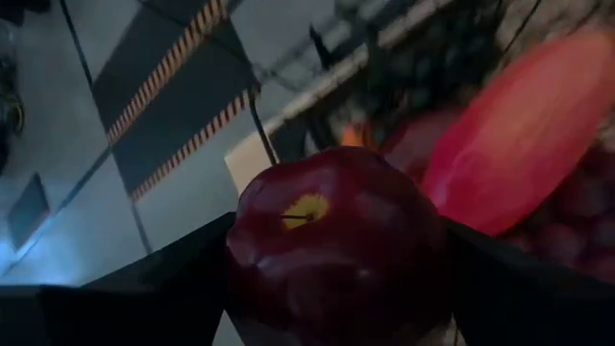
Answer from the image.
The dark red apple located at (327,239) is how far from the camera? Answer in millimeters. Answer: 72
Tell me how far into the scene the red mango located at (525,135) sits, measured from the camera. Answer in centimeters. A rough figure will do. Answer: 15
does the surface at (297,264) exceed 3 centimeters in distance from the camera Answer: Yes
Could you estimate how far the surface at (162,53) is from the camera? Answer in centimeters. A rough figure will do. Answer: 187
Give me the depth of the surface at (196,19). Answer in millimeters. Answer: 1688
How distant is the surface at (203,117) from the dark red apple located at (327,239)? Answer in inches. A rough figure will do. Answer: 71
